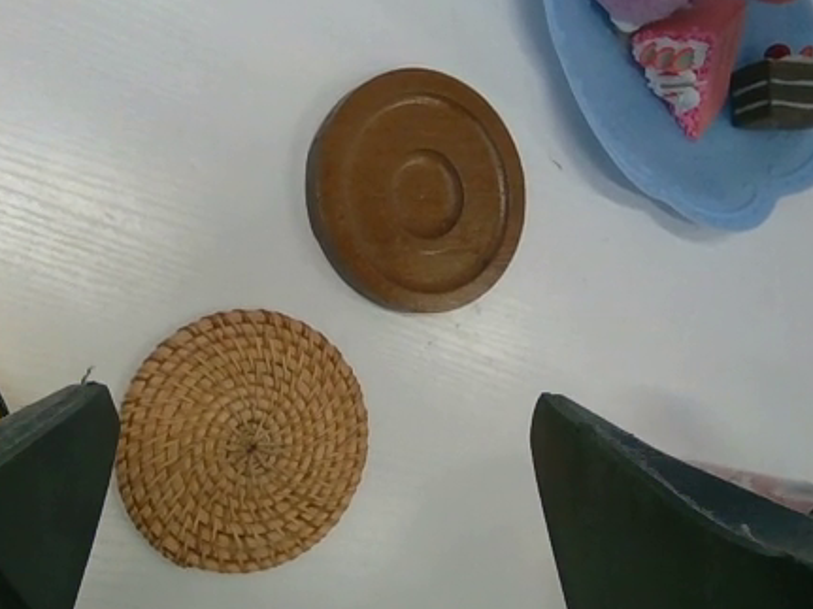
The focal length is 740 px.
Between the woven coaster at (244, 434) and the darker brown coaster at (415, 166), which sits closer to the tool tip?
The woven coaster
